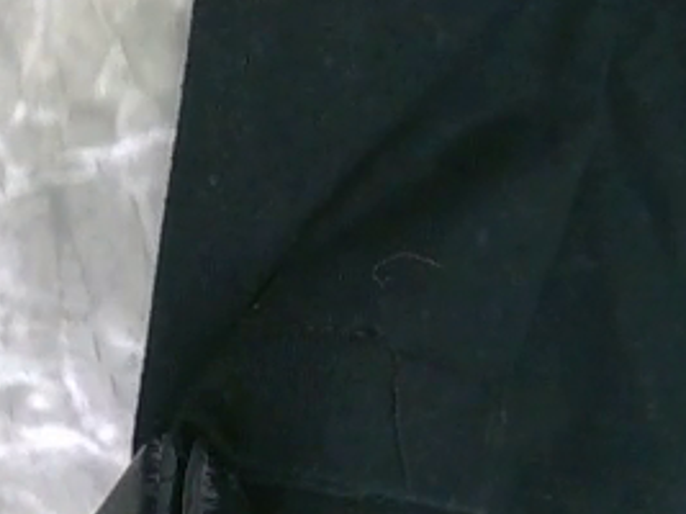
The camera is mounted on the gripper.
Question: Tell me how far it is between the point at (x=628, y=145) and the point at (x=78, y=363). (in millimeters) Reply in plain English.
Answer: The Euclidean distance from the point at (x=628, y=145) to the point at (x=78, y=363) measures 102 millimeters.

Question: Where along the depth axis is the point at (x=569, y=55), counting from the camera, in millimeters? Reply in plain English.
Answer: The camera is separated from the point at (x=569, y=55) by 172 millimeters.

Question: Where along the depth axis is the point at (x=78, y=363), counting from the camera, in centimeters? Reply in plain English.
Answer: The z-distance from the camera to the point at (x=78, y=363) is 17.6 centimeters.

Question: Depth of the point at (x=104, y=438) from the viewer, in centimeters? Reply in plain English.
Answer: Looking through the camera, the point at (x=104, y=438) is about 18.2 centimeters away.

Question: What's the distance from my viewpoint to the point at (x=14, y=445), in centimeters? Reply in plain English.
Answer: The depth of the point at (x=14, y=445) is 17.9 centimeters.

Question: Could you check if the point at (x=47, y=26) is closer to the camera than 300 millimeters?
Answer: yes

